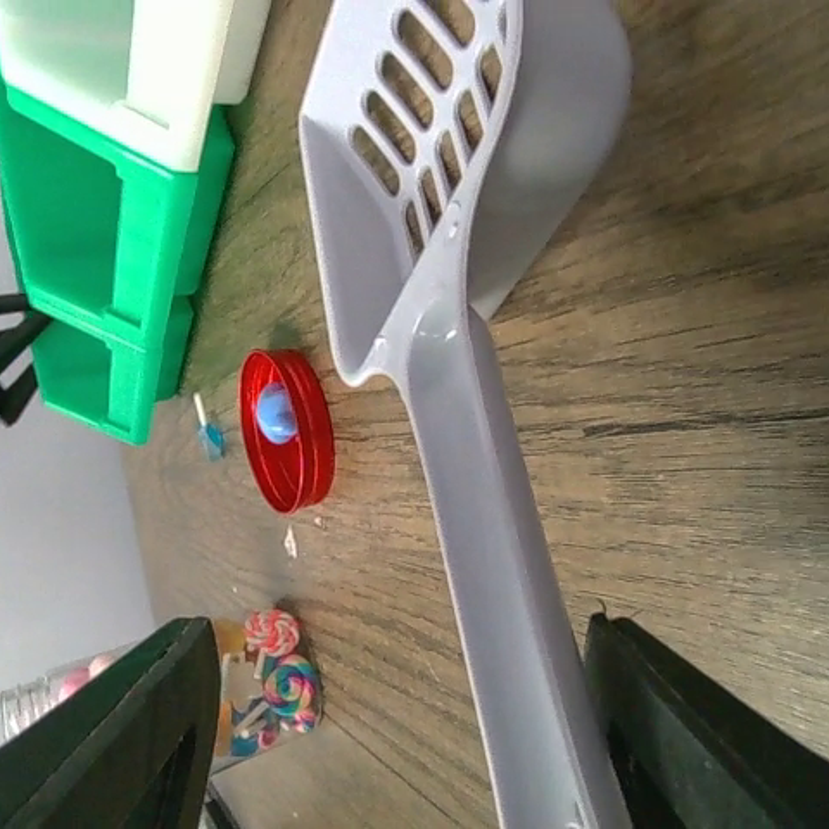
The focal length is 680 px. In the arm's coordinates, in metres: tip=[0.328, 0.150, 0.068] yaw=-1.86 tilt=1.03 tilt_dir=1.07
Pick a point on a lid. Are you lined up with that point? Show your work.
Lid: pixel (282, 474)
Where the gripper would land if lowered vertically: (663, 562)
Gap right in the image ~ -0.176 m
Gap up in the image ~ -0.036 m, after correcting for the viewing angle (in raw pixels, the point is above the landing spot)
Image right, in the arm's axes = (cos(yaw), sin(yaw)) = (cos(-1.86), sin(-1.86)) = (-0.285, -0.958)
Image up, in the arm's axes = (-sin(yaw), cos(yaw)) = (0.958, -0.285)
Move = gap right * image right + gap up * image up = -0.176 * (-0.285, -0.958) + (-0.036) * (0.958, -0.285) = (0.016, 0.179) m
Goal = tip + move = (0.328, 0.150) + (0.016, 0.179) = (0.344, 0.329) m
Distance to move = sqrt(0.016**2 + 0.179**2) = 0.180 m
Lined up (within 0.02 m)? 0.180 >= 0.02, so no
